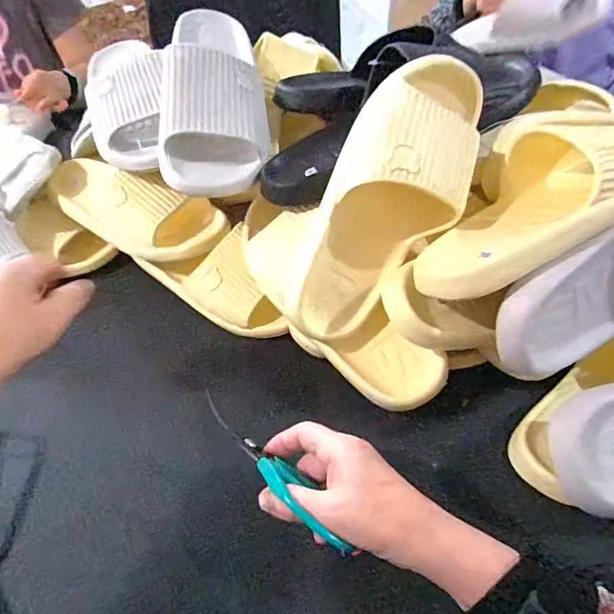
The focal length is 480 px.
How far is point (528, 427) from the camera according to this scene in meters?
0.407

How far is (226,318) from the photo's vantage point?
50.4 cm

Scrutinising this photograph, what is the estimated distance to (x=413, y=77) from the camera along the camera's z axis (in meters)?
0.405

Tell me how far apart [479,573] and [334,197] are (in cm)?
27.4

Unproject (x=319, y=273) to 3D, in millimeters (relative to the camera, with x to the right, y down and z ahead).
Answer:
(8, -27, 409)

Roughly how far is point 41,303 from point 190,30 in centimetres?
39.0

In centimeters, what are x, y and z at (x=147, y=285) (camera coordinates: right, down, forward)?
(-19.9, -2.5, 57.8)

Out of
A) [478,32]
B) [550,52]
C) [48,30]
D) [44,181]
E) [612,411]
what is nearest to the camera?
[612,411]

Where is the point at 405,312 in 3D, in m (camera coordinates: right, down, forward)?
(0.074, 0.006, 0.391)

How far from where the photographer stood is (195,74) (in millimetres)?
472

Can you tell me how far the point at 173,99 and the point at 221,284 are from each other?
0.608ft

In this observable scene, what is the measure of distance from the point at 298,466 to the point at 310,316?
124mm

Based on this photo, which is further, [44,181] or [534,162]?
[44,181]

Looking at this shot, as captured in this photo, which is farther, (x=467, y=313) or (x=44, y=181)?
(x=44, y=181)

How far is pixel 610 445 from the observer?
0.358 m

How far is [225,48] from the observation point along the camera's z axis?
558 millimetres

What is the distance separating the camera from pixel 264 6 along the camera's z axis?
4.365ft

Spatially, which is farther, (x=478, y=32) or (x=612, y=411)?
(x=478, y=32)

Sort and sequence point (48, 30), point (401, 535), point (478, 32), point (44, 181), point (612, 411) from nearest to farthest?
point (401, 535) → point (612, 411) → point (44, 181) → point (478, 32) → point (48, 30)

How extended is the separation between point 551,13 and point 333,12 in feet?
2.199

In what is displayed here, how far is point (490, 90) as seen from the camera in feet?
1.574

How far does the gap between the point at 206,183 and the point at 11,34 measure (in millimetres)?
960

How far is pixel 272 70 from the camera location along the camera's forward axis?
595mm
